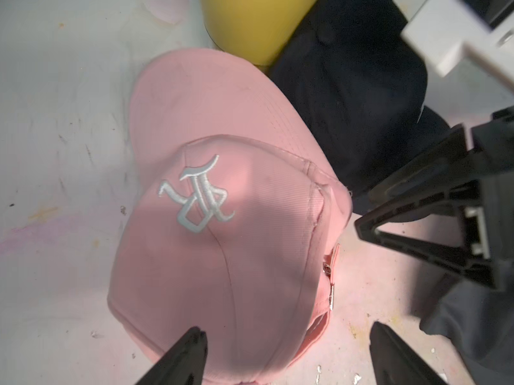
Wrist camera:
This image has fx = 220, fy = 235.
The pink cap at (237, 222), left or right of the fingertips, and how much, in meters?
0.032 m left

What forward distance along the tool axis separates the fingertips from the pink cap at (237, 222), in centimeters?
5.8 cm

